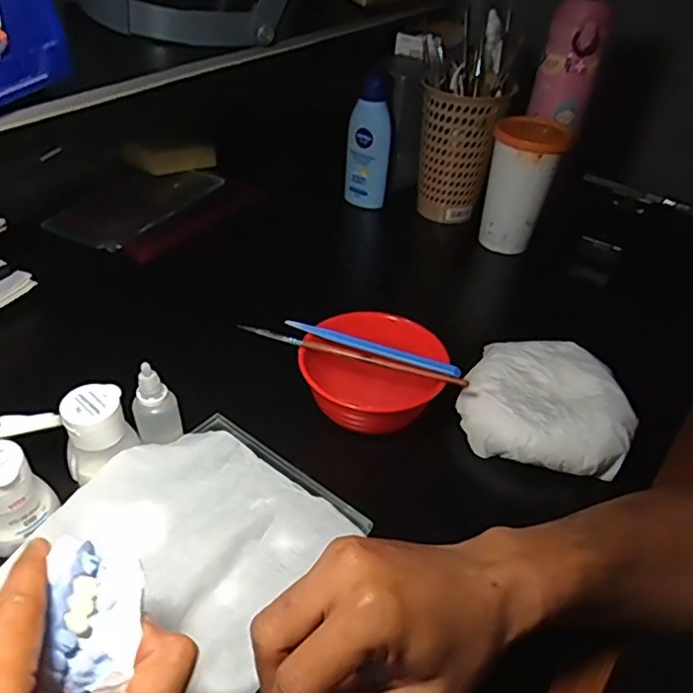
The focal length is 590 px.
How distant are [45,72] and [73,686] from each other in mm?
400

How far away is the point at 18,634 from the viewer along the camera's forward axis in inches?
7.54

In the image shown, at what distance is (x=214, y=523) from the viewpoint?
0.353 meters

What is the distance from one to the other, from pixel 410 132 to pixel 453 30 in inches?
4.51

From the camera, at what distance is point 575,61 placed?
2.032 ft

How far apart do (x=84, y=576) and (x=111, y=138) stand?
1.898 feet

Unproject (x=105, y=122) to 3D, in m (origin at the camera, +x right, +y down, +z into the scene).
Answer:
(-0.275, -0.252, 0.685)

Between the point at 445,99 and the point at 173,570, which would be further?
the point at 445,99

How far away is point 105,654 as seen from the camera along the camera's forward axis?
0.226 m

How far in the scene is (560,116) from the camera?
65.5cm

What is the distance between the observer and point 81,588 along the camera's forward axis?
9.27 inches

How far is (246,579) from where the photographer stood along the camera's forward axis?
1.104 feet

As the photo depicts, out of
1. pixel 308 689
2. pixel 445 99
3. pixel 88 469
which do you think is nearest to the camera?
pixel 308 689

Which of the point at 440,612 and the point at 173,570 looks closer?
the point at 440,612

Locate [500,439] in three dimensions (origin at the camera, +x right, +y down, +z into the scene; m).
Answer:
(0.110, 0.068, 0.426)

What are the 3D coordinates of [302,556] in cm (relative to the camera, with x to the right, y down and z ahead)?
(-2.7, 12.9, 35.4)

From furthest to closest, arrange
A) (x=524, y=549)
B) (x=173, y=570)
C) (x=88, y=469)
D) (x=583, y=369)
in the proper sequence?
(x=583, y=369), (x=88, y=469), (x=173, y=570), (x=524, y=549)

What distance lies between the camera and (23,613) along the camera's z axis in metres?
0.200

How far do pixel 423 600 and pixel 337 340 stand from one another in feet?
0.798

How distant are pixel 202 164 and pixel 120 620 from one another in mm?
651

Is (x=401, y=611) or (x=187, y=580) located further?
(x=187, y=580)

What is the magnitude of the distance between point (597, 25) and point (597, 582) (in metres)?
0.534

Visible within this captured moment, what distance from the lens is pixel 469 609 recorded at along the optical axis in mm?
252
